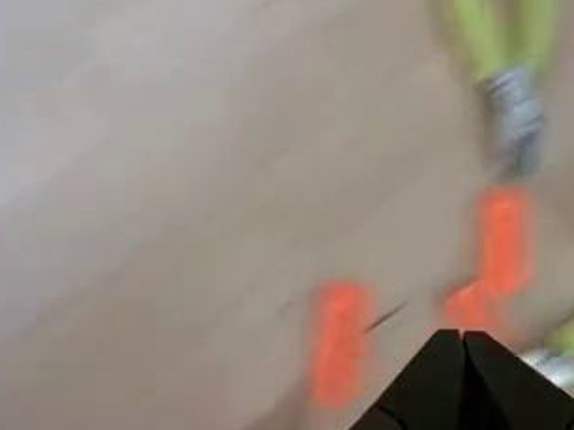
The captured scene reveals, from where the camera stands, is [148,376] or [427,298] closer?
[148,376]

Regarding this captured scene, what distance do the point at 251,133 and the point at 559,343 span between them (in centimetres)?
21.4

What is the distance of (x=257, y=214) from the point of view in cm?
30.6

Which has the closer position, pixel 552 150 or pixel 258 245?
pixel 258 245

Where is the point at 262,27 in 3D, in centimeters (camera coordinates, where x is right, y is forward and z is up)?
(-1.1, 31.6, 9.4)

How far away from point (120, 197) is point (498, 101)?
21.5cm

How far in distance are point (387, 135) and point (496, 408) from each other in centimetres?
26.7

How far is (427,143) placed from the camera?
334 millimetres

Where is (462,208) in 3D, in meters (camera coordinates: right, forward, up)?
(0.100, 0.336, 0.004)

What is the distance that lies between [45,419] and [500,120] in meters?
0.280

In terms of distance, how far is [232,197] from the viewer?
0.304m

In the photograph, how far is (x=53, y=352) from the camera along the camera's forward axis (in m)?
0.278

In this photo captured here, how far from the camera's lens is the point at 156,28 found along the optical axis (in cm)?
30.2

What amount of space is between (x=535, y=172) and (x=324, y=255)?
0.476 ft

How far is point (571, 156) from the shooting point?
36.0cm

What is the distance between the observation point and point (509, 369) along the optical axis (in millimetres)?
81

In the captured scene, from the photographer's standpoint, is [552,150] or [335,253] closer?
[335,253]

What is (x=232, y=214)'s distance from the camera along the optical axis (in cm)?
30.4

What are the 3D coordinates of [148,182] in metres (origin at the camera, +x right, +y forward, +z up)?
(-0.062, 0.295, 0.014)

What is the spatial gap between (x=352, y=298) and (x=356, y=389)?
4.7cm

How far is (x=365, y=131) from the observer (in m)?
0.325
